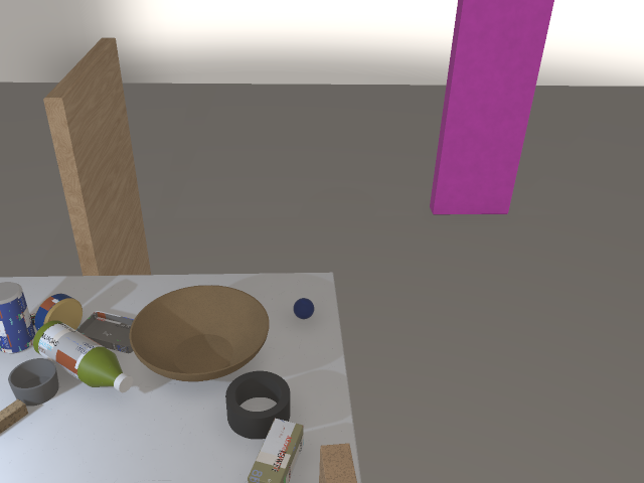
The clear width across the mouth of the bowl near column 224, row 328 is 24.2 cm.
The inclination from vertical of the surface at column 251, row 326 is 48 deg.
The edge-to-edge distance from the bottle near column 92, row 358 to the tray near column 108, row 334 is 1.3 cm.
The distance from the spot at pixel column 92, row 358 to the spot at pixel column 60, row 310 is 15.6 cm.
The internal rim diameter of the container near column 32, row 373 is 6.8 cm.
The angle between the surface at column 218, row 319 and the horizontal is 36 deg.
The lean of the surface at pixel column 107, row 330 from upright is 90 deg.
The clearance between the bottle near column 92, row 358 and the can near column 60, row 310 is 0.8 cm.
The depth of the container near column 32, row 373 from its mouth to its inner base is 3.7 cm.
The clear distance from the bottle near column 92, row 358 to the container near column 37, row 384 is 0.7 cm.
